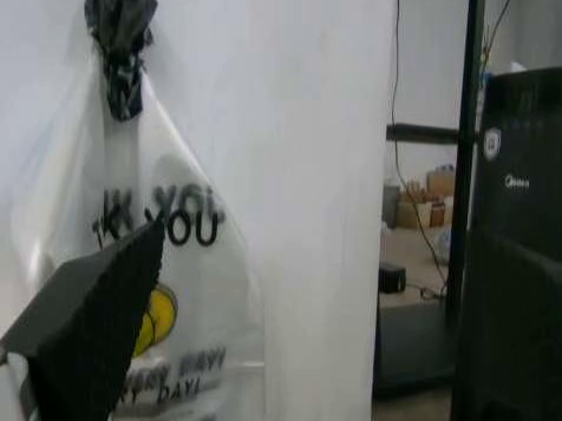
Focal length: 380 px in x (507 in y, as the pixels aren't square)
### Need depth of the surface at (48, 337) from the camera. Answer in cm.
7 cm

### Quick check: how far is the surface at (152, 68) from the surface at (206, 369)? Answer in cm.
26 cm

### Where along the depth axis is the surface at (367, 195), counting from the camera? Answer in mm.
709 mm

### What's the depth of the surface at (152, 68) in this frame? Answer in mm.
419 mm

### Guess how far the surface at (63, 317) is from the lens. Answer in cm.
8 cm

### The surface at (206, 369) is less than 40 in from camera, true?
yes

